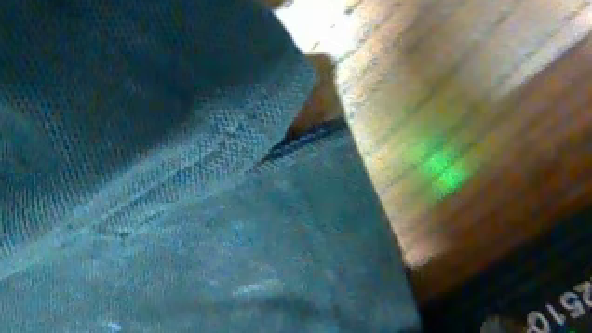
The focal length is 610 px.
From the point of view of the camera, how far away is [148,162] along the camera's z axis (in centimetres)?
9.6

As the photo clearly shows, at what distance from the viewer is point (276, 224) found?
14.7 cm

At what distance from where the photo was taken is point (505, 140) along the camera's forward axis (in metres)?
0.148

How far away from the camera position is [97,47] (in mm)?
87

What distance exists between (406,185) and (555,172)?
0.117 ft

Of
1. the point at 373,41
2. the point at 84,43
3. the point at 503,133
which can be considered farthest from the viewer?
the point at 503,133

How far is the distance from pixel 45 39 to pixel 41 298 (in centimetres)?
8.8

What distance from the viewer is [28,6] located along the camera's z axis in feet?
0.266

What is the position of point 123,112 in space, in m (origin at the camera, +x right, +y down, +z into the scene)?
(-0.027, -0.008, 0.091)

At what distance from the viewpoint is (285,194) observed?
14.1 centimetres

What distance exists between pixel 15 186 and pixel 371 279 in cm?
9.6

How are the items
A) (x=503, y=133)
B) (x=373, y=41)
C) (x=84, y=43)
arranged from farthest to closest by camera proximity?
1. (x=503, y=133)
2. (x=373, y=41)
3. (x=84, y=43)

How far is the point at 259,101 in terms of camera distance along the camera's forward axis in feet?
0.334

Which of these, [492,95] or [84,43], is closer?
[84,43]

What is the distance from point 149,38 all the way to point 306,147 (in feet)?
0.165

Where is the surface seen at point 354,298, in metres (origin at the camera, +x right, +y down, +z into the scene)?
(0.014, 0.034, 0.162)

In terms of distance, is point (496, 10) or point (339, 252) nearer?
point (496, 10)

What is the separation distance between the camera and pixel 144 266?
0.150 metres

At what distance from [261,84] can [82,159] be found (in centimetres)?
3.2

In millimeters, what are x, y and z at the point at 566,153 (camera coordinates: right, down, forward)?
(62, -3, 154)

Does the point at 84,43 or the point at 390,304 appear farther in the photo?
the point at 390,304

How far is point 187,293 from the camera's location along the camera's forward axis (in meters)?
0.157

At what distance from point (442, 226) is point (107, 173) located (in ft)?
0.315
